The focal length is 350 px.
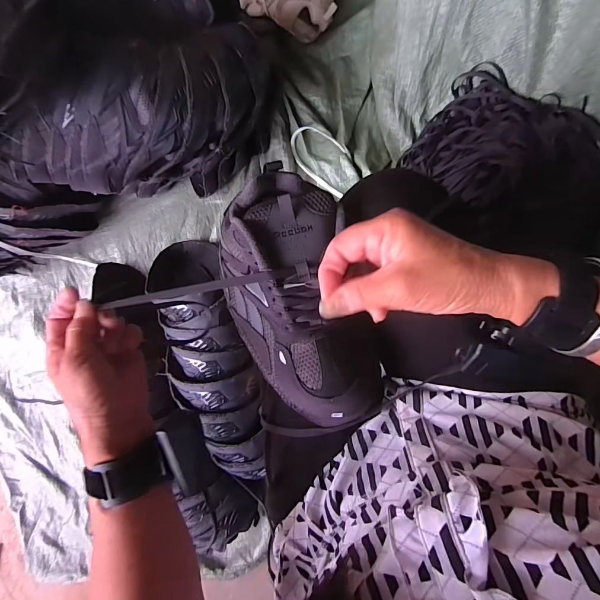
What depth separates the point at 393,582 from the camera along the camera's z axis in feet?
0.728

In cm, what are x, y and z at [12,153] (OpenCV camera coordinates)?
(-42.8, -21.7, 52.4)

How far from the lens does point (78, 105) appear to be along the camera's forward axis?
19.01 inches

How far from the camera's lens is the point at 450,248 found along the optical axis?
22.2 centimetres

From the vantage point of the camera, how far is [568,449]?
0.296 meters

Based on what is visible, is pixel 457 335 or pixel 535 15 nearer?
pixel 457 335

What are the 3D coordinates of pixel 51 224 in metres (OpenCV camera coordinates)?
(-0.507, -0.154, 0.718)

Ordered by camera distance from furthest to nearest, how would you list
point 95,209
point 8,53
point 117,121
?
point 95,209 > point 117,121 > point 8,53

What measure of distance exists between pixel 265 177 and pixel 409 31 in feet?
1.739

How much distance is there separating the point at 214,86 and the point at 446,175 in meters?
0.403

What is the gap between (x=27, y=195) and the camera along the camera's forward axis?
0.693 metres

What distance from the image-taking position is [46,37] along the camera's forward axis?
0.419m

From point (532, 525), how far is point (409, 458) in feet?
0.364

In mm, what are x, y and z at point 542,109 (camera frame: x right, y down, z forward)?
(401, -314, 583)

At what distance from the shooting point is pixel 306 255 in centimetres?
31.1

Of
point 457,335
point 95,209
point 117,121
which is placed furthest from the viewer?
point 95,209

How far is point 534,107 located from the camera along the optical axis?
0.582 metres

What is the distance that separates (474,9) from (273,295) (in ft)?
2.045

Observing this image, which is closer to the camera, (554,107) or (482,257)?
(482,257)

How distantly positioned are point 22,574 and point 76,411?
90.6 centimetres

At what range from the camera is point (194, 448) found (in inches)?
26.20

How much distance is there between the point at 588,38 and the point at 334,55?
45.3 centimetres
